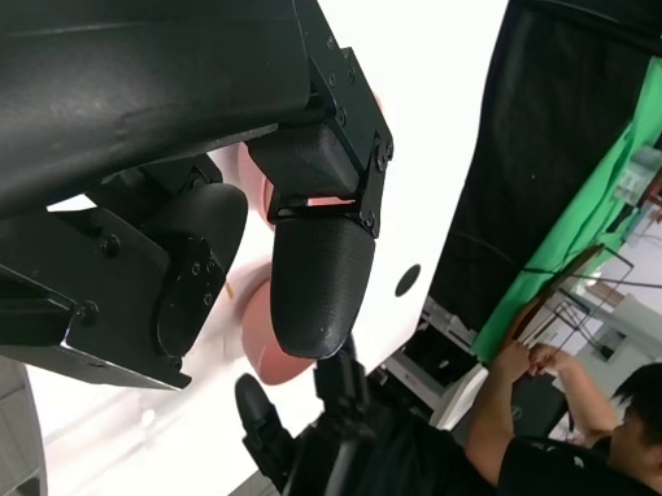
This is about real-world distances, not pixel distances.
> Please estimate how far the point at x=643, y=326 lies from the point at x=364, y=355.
119.6 cm.
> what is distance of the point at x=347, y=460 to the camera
36.1 cm.
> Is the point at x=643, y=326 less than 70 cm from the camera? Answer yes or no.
No.
